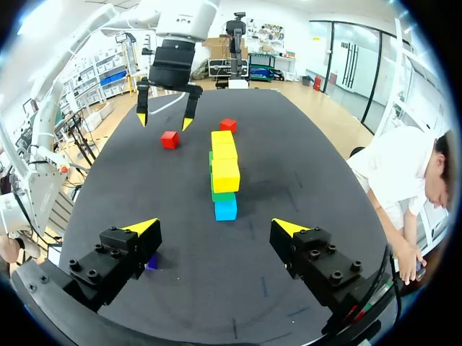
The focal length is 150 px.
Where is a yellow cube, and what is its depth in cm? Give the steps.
Position in the image: (225, 169)
Edge pixels: (225, 159), (227, 192)
Size in pixels = √((227 - 225)² + (192 - 159)²) = 33 px
Actual size ≈ 3.9 cm
Depth = focal length · actual size / size in pixels = 150 · 3.9 / 33 = 17.7 cm
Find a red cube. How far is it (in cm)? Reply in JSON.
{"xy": [227, 125], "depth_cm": 35.6}
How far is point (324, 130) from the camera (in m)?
1.80
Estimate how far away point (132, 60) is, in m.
2.81
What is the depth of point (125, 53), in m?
2.49
